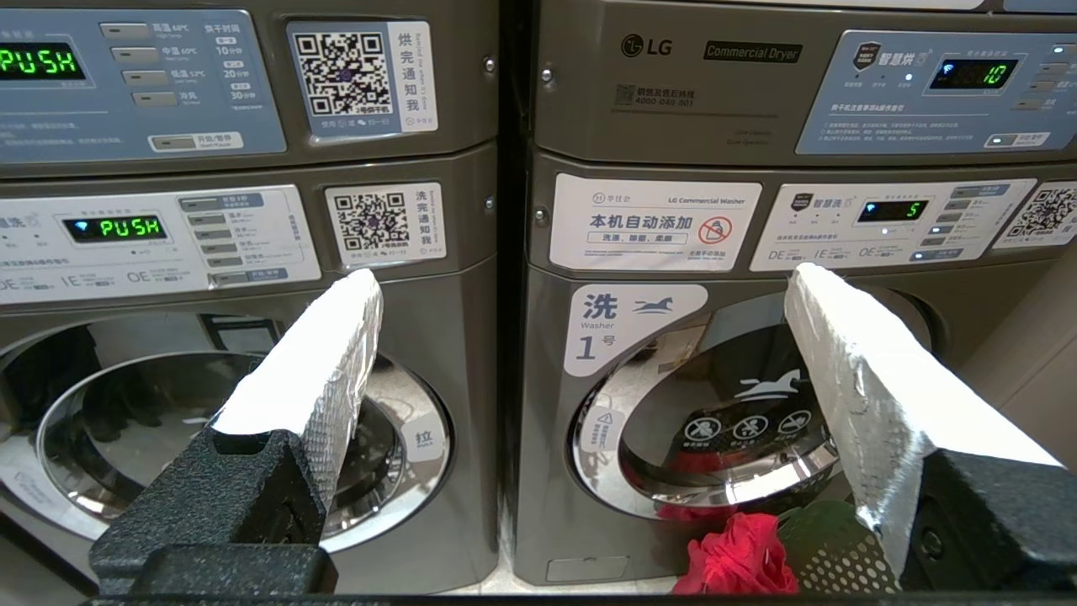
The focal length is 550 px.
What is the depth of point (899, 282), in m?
0.620
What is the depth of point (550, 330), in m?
0.629
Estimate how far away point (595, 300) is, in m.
0.588
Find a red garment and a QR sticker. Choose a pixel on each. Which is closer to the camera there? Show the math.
Red garment: pixel (738, 556), depth ~ 89.8 cm
QR sticker: pixel (342, 57), depth ~ 40.2 cm
Depths: 40.2 < 89.8
Closer to the camera: QR sticker
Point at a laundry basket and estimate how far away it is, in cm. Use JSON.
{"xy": [835, 560], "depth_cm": 103.9}
